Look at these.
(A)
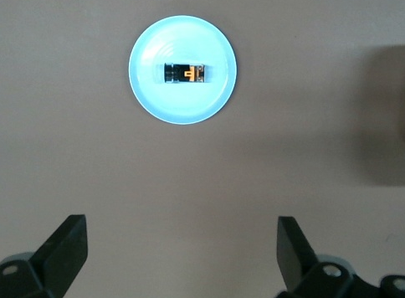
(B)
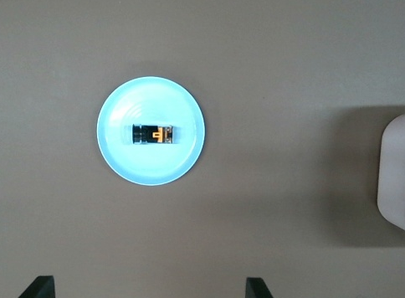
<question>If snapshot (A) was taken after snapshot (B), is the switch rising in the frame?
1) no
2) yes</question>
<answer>2</answer>
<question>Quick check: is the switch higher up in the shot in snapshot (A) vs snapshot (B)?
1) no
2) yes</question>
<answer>2</answer>
